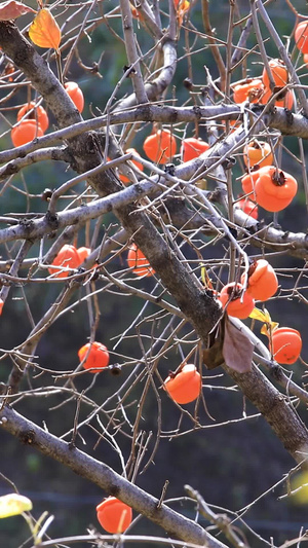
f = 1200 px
Estimate the hanging leaf at [237, 349]'s real width, not how big it looks in the image. I need it in meters. -> 0.04
Estimate the yellow leaf at [45, 30]'s real width, not how big it looks in the image. I need it in meters. -> 0.04
Not the length, the width: how wide is the ripe persimmon at [274, 188]? I need it in meters. -> 0.06
